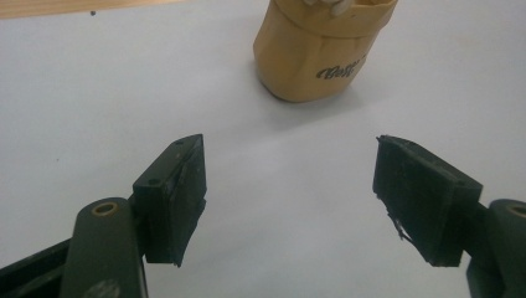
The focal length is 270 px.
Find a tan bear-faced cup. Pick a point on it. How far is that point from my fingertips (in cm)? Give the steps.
Where the fingertips would meet: pixel (287, 153), depth ~ 11.2 cm
Tan bear-faced cup: pixel (316, 35), depth ~ 15.7 cm
Forward = object depth - fingertip depth = 15.7 - 11.2 = 4.5 cm
Right of the fingertips ~ 2.2 cm
Down from the fingertips ~ -6.8 cm
Total distance = sqrt(forward**2 + right**2 + down**2) = sqrt(4.5**2 + 2.2**2 + (-6.8)**2) = 8.4 cm
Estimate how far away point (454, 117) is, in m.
0.230
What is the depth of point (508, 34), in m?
0.320
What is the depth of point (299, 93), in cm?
19.2
